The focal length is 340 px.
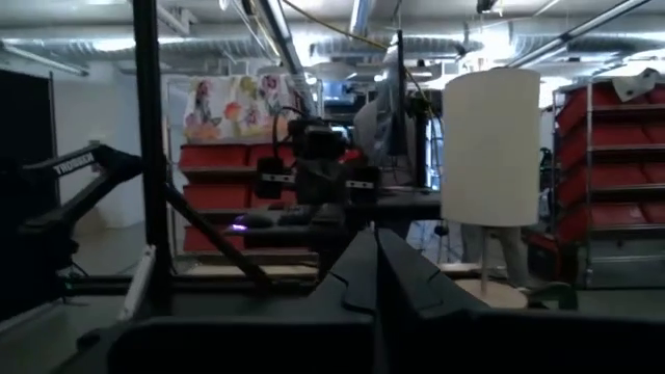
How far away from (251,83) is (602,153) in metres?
2.770

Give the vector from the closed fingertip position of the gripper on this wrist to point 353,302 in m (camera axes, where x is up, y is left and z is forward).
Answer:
(-0.003, 0.007, -0.046)

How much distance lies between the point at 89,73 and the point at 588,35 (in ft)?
17.606

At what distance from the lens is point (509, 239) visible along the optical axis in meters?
2.284

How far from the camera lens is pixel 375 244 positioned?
9.4 centimetres

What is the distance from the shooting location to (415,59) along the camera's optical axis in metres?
4.425

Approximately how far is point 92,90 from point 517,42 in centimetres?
470.0

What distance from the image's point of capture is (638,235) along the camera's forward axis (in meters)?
2.806

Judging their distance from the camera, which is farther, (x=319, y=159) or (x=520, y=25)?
(x=520, y=25)

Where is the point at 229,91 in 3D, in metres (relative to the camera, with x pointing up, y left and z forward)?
(0.689, 0.756, 2.409)

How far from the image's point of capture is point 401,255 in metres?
0.086

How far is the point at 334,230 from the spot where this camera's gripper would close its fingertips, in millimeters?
594

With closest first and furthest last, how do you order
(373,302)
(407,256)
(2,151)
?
(373,302) → (407,256) → (2,151)

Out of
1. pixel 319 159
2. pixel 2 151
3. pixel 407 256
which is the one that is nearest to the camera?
pixel 407 256

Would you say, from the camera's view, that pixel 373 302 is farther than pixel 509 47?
No

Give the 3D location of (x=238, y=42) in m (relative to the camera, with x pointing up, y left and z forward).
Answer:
(1.638, 1.082, 3.773)

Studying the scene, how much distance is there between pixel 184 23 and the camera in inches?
139.47

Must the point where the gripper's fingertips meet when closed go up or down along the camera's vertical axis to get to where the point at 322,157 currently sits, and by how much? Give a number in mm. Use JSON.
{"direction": "up", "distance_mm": 67}

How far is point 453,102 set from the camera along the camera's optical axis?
1.912 ft

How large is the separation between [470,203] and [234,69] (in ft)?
13.333

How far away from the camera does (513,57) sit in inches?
159.68

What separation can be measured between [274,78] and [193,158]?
815mm

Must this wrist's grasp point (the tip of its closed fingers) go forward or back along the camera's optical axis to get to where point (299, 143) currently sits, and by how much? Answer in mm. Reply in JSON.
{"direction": "forward", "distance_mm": 456}

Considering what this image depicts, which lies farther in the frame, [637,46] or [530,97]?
[637,46]

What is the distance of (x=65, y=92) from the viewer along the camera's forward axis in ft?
11.289

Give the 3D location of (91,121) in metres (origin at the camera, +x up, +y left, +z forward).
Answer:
(0.699, 2.518, 3.474)

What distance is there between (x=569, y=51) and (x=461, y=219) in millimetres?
4308
